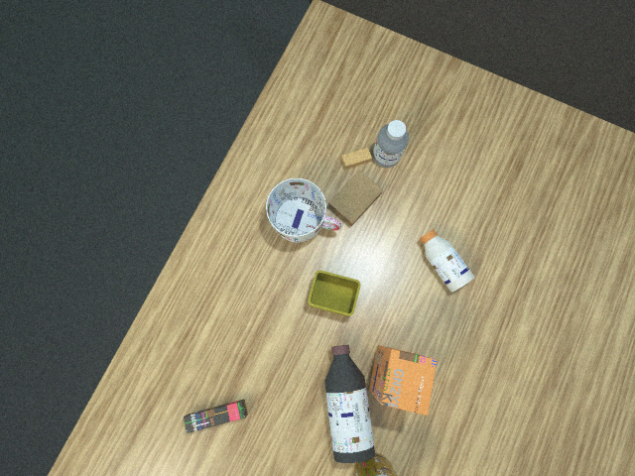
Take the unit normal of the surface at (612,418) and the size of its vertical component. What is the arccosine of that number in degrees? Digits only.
0
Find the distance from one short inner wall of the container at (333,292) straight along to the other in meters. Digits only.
0.072
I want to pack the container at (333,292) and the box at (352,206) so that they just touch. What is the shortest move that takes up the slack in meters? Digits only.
0.097
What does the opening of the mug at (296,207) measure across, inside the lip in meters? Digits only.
0.097
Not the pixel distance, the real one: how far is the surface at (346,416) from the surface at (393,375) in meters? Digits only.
0.126
